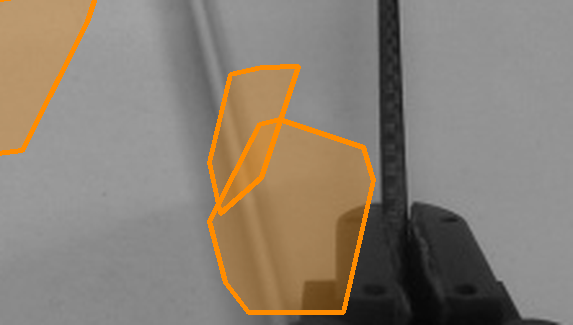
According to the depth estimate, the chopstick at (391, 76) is twelve centimetres from the camera.
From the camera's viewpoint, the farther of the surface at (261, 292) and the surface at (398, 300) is the surface at (261, 292).
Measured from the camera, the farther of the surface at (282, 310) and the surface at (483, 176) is the surface at (483, 176).
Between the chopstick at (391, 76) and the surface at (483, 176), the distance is five centimetres.
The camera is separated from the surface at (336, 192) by fourteen centimetres.
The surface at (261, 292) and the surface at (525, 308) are seven centimetres apart.
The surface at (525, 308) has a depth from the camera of thirteen centimetres.
